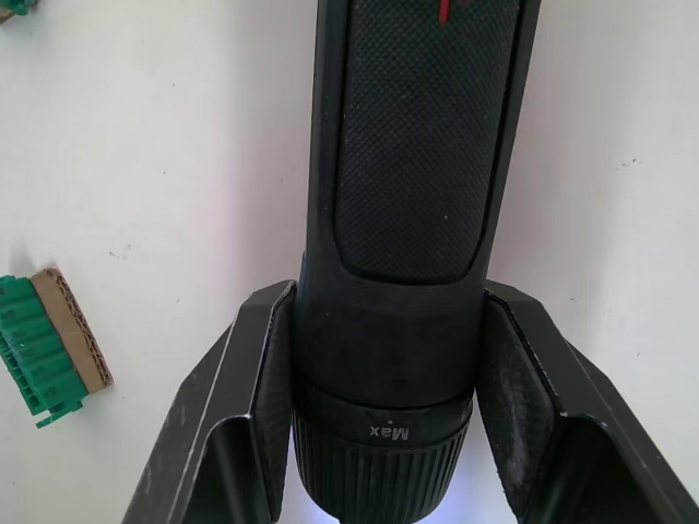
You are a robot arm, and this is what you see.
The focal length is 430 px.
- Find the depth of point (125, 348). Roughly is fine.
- around 15 centimeters
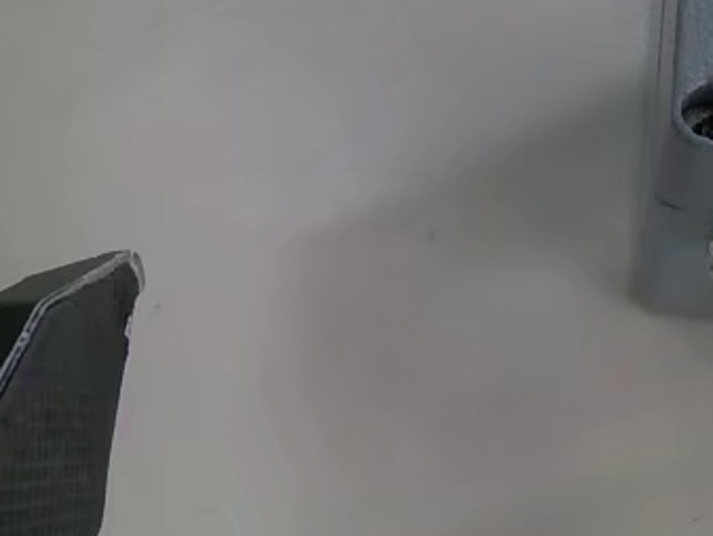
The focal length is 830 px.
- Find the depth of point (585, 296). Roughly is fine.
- around 14 centimeters
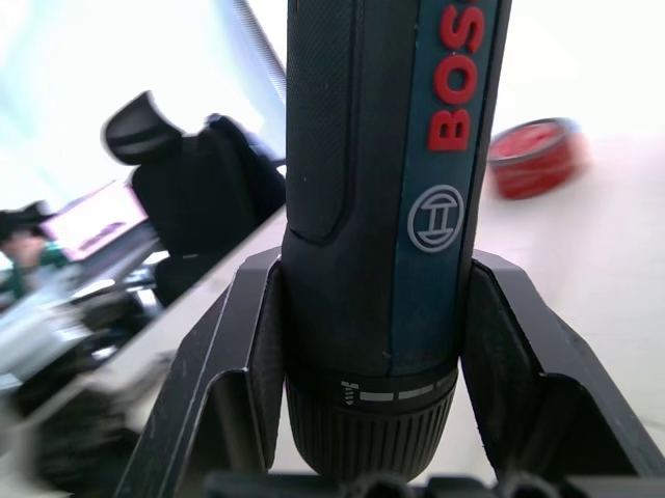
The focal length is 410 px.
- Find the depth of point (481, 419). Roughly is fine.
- around 7 centimeters
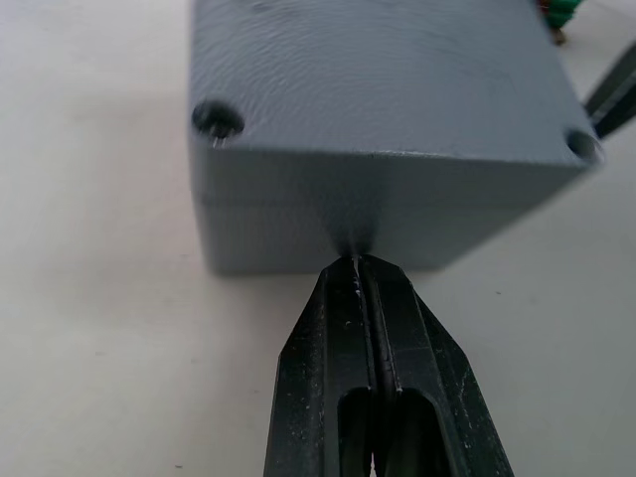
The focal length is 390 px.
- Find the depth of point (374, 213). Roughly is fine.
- around 8 centimeters
